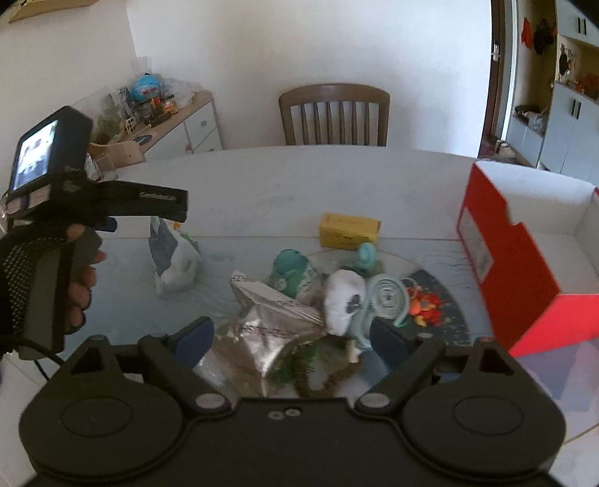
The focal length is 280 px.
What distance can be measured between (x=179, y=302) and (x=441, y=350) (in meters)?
0.303

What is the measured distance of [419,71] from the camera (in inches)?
36.26

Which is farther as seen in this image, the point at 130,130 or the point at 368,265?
the point at 130,130

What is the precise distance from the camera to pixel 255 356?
0.205 meters

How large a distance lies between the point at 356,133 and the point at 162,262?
3.493ft

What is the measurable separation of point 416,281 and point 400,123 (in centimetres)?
109.3

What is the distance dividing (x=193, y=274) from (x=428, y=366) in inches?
12.04

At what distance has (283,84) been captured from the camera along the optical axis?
41.61 inches

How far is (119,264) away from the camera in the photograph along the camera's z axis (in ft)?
1.241

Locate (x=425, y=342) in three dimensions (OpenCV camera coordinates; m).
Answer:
(0.045, 0.030, 0.084)

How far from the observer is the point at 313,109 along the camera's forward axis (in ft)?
3.514

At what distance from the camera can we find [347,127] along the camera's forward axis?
111.7 cm

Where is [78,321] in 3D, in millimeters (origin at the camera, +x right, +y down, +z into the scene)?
(-190, 59, 188)

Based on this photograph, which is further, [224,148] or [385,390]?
[224,148]

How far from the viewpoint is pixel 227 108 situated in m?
1.158

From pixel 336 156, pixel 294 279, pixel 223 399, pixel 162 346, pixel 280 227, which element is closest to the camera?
pixel 223 399

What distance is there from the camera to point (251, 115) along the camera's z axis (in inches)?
46.38
